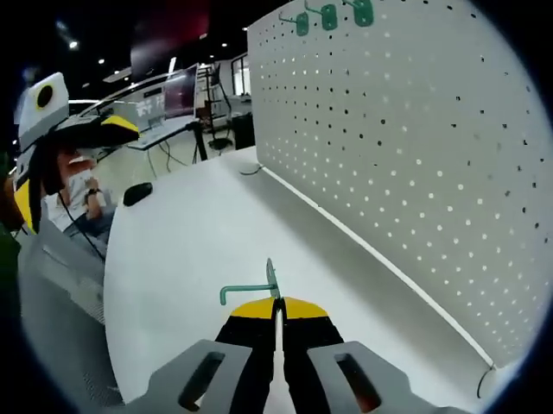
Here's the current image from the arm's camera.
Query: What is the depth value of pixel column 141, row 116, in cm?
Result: I'd say 416.9 cm.
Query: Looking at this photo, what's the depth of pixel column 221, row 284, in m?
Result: Pixel column 221, row 284 sits about 0.218 m away.
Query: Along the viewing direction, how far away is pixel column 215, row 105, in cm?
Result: Estimated at 420.4 cm.
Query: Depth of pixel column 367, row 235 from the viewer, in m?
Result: It's 0.242 m away.
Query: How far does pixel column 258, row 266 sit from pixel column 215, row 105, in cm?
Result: That's roughly 530.7 cm.
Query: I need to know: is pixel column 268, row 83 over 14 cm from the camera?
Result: Yes.
